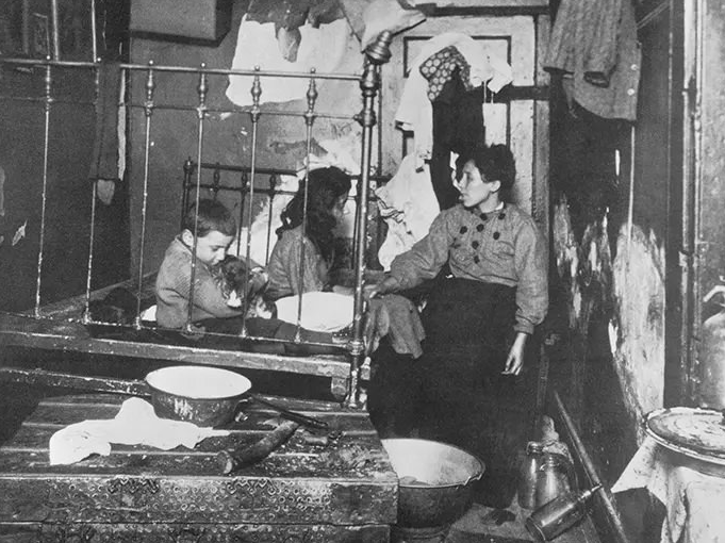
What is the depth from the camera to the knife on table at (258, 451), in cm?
315.6
